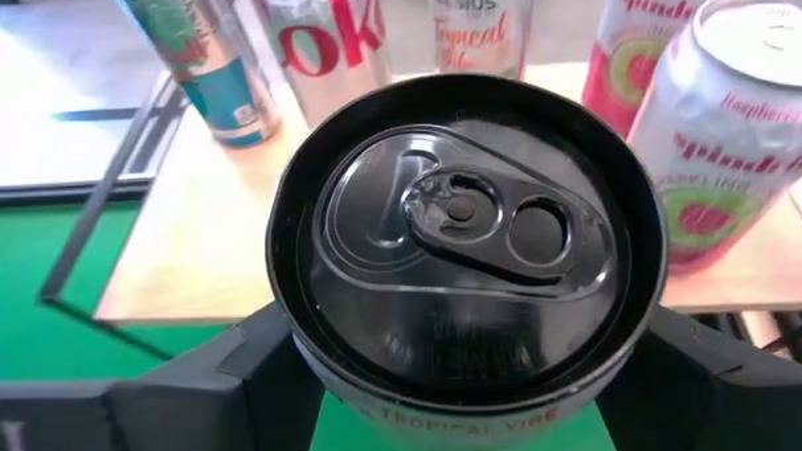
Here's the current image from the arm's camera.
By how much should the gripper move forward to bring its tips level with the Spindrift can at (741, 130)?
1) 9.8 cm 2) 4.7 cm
2
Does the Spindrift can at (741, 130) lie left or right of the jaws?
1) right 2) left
1
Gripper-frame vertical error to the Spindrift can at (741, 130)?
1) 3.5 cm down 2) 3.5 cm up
2
